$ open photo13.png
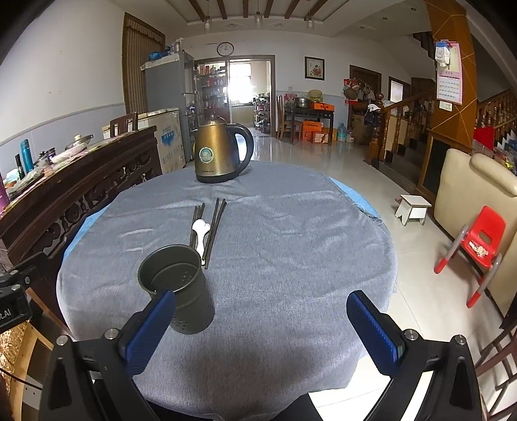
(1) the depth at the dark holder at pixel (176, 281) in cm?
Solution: Roughly 26.6 centimetres
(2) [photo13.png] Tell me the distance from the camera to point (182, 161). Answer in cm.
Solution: Roughly 271.0 centimetres
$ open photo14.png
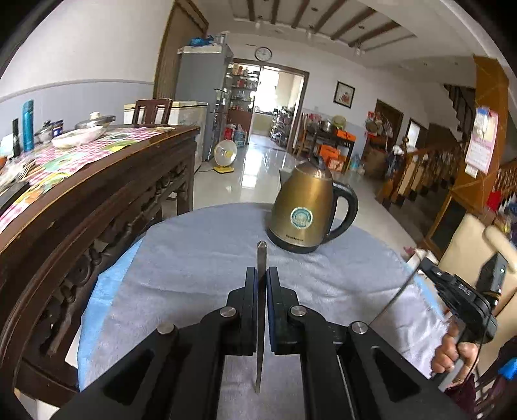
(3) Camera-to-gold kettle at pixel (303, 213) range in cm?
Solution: Roughly 45.2 centimetres
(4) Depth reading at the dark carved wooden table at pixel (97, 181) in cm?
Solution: Roughly 25.4 centimetres
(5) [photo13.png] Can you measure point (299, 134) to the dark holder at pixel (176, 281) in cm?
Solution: Roughly 447.4 centimetres
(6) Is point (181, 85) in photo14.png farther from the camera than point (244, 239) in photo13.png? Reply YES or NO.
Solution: YES
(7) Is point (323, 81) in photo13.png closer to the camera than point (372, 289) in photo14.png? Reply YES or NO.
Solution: NO
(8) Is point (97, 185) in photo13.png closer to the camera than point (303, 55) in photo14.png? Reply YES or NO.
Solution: YES
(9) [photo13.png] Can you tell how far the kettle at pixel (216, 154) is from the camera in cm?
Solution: Roughly 64.6 centimetres
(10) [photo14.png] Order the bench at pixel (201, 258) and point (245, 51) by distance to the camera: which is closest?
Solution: The bench at pixel (201, 258)
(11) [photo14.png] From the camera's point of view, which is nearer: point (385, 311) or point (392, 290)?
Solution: Point (385, 311)
